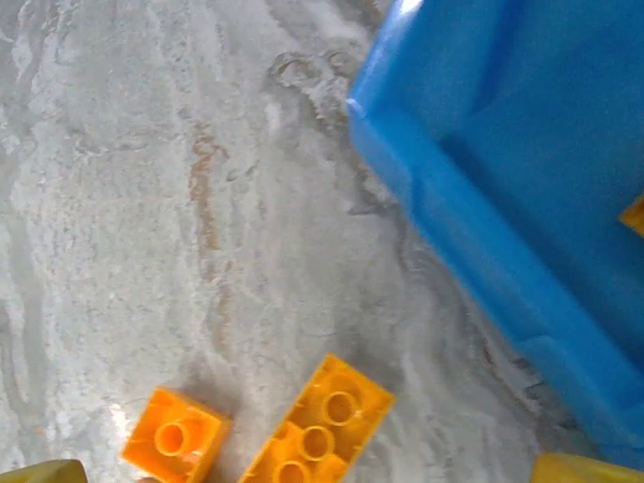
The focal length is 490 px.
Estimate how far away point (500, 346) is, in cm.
20.7
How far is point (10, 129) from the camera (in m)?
0.27
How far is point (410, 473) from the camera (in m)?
0.20
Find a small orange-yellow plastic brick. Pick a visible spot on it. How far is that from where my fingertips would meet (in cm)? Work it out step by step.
Where the fingertips would meet: at (310, 481), depth ≈ 9.3 cm
Small orange-yellow plastic brick: at (294, 477), depth ≈ 18.2 cm
Forward = object depth − fingertip depth = 18.2 − 9.3 = 8.9 cm
Right of the fingertips ≈ -0.5 cm
Down from the fingertips ≈ 3.2 cm
Distance = √(forward² + right² + down²) = √(8.9² + (-0.5)² + 3.2²) = 9.5 cm
